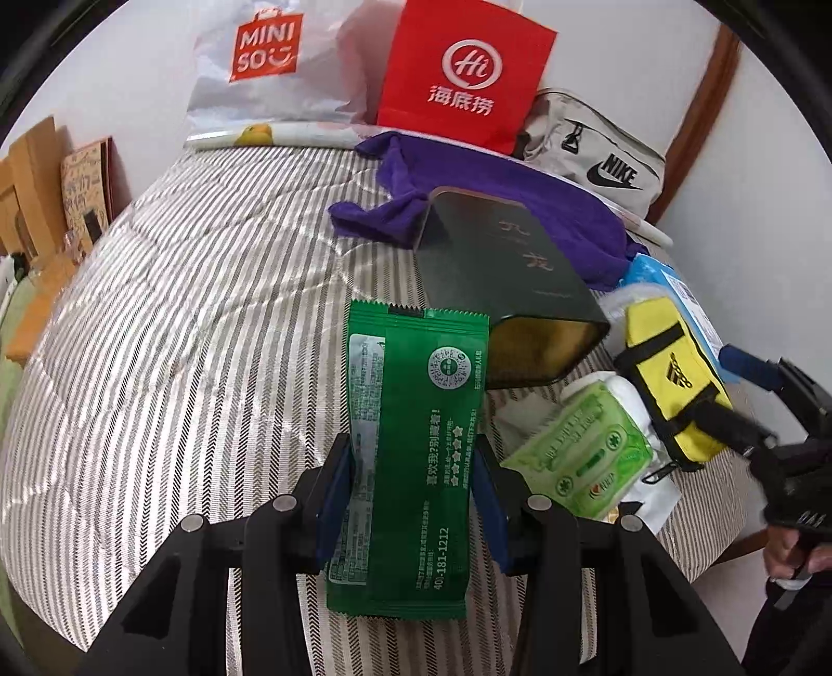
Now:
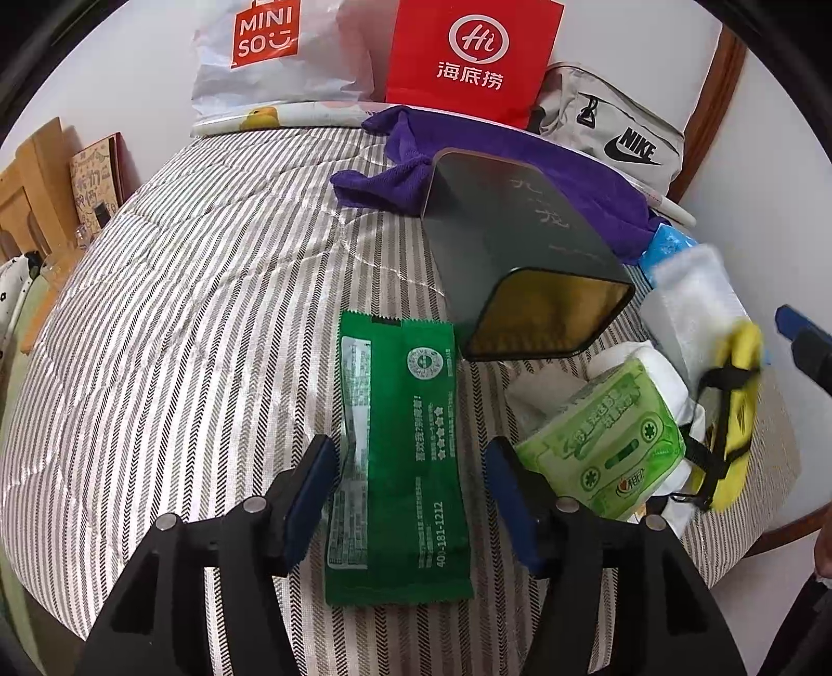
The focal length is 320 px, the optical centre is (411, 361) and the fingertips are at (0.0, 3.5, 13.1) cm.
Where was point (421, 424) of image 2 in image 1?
[437, 444]
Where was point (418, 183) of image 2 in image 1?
[412, 217]
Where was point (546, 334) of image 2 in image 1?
[527, 364]
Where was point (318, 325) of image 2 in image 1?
[323, 356]
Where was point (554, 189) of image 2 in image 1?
[539, 227]
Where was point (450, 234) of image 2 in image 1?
[441, 269]
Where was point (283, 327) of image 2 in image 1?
[289, 357]
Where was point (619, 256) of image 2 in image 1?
[596, 283]
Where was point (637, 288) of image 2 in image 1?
[611, 325]
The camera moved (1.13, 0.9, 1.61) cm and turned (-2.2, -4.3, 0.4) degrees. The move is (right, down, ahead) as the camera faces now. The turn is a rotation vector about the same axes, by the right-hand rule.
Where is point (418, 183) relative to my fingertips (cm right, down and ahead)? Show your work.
In image 1: (412, 217)
Lens distortion: too large to triangulate
Depth ≈ 19.0 cm
Right of the camera ≈ 0.4 cm
Down from the camera ≈ -11.9 cm
From the fingertips = (right, down, depth) - fingertips = (0.4, -11.9, 19.0) - (0.0, 3.5, 13.1) = (0.4, -15.4, 5.9) cm
If I closed now, would that point be between the fingertips? no
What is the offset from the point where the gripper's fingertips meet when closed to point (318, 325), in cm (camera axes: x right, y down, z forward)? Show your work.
In image 1: (323, 356)
Lens distortion: small
Without the rotation = (323, 356) rotated by (2.2, 4.3, -0.4) degrees = (348, 344)
Disparity in x = 348 - 318 = 30 px
Pixels from centre = 348 - 411 = -63 px
Depth = (focal length * move right - pixels from centre * move ahead) / disparity = (320 * 1.13 - (-63) * 1.61) / 30 = (361.6 - (-101.43)) / 30 = 463.03 / 30 = 15.4 cm
Right of the camera = (x - centre x) * depth / focal length = (318 - 411) * 15.4 / 320 = -4.5 cm
Down from the camera = (y - centre y) * depth / focal length = (325 - 361) * 15.4 / 320 = -1.7 cm
From the fingertips = (right, down, depth) - fingertips = (-4.5, -1.7, 15.4) - (0.0, 3.5, 13.1) = (-4.5, -5.2, 2.3) cm
If I closed now, would that point be between the fingertips? no
